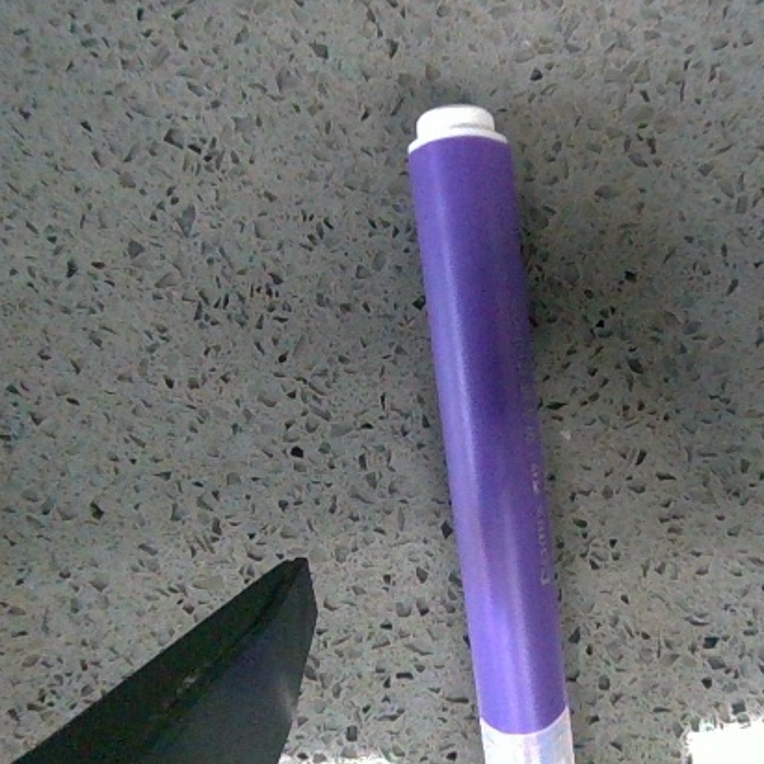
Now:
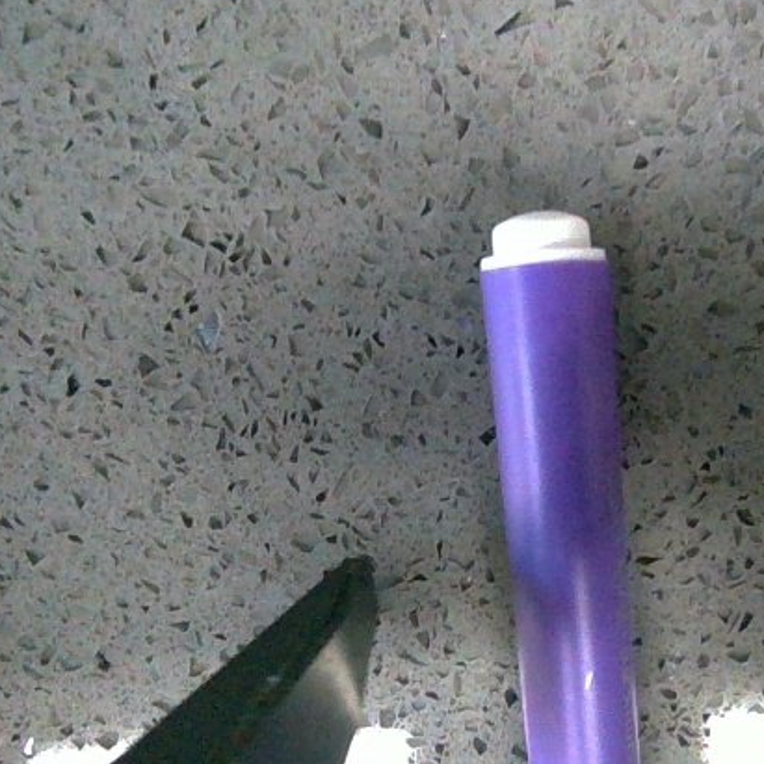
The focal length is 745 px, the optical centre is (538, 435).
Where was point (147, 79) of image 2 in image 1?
[135, 11]
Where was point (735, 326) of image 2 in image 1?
[618, 206]
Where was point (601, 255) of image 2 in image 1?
[503, 139]
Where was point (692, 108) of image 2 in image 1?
[575, 31]
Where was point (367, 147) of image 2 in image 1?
[316, 66]
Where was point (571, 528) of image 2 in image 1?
[487, 364]
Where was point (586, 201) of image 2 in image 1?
[494, 107]
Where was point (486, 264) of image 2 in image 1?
[411, 148]
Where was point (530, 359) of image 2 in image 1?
[448, 222]
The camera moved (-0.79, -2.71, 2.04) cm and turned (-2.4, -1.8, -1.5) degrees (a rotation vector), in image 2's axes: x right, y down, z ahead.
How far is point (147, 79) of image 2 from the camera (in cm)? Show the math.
Same point in image 1: (135, 11)
Lens distortion: small
With the camera's turn undone = (135, 11) rotated by (2.4, 1.8, 1.5) degrees = (167, -34)
Shift in y = -34 − 79 = -113 px
Pixels from centre = -34 − 435 = -469 px
Depth = (focal length × move down − pixels from centre × move ahead) / shift = (745 × (-2.71) − (-469) × 2.04) / (-113) = (-2018.95 − (-956.76)) / (-113) = -1062.19 / (-113) = 9.4 cm
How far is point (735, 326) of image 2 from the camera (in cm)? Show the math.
Same point in image 1: (618, 206)
Lens distortion: small
With the camera's turn undone = (618, 206) rotated by (2.4, 1.8, 1.5) degrees = (650, 173)
Shift in y = 173 − 326 = -153 px
Pixels from centre = 173 − 435 = -262 px
Depth = (focal length × move down − pixels from centre × move ahead) / shift = (745 × (-2.71) − (-262) × 2.04) / (-153) = (-2018.95 − (-534.48)) / (-153) = -1484.47 / (-153) = 9.7 cm
